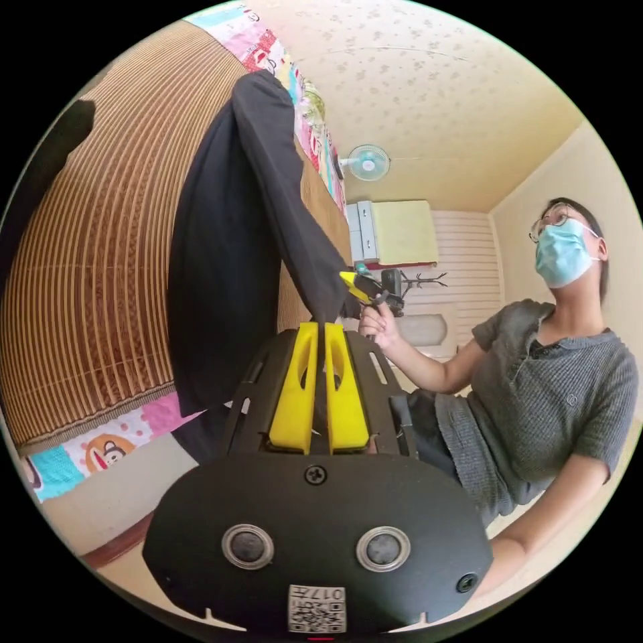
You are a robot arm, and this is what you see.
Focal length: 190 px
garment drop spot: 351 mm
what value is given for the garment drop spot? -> the garment drop spot is given as 351 mm.
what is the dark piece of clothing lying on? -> it's lying on the brown striped mat on the bed.
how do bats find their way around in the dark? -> many bats use echolocation, making high-pitched sounds and listening for the echoes.
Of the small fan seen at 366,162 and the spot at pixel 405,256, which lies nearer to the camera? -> The closer one is the small fan seen at 366,162.
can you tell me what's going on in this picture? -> a person in a face mask and glasses is next to a bed with a striped mat, holding a black and yellow gripper, while another gripper up close pinches a dark piece of clothing.
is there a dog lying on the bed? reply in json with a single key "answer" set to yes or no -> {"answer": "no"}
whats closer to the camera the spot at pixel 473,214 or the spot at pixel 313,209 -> Going with the spot at pixel 313,209.
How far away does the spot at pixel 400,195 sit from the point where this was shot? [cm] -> 234 centimeters from the camera.
